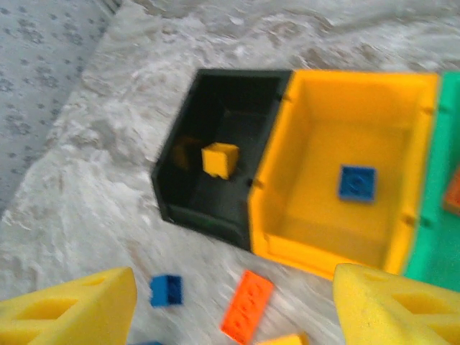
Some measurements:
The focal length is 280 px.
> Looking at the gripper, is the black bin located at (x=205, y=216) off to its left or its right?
Left.
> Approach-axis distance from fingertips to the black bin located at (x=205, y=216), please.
7.0 in or so.
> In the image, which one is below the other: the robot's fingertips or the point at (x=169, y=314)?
In the image, the point at (x=169, y=314) is below the robot's fingertips.
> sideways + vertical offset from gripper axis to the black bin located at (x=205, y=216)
Shift 1.1 in left and 3.7 in down.
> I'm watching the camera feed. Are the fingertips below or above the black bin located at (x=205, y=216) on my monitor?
The fingertips appear below the black bin located at (x=205, y=216) in the photo.
